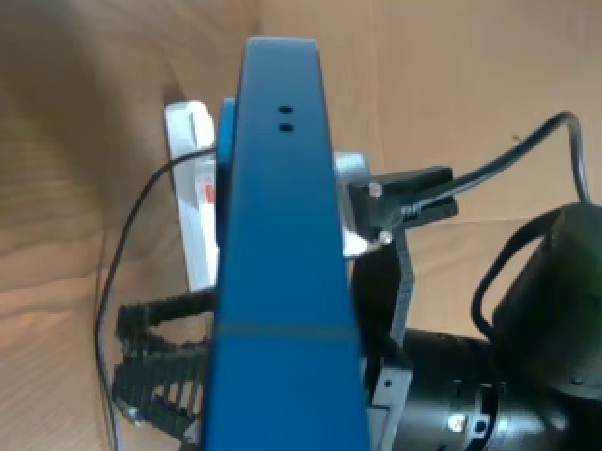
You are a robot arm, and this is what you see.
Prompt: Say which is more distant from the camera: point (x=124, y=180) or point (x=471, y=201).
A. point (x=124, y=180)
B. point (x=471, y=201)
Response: B.

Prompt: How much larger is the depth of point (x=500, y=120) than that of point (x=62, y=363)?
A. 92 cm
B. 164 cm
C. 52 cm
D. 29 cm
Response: C.

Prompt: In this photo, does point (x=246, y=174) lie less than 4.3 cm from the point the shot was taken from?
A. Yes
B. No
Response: B.

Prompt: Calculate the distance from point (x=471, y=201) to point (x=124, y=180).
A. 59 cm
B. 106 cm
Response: A.

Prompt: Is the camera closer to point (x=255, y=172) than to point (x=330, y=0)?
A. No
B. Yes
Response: B.

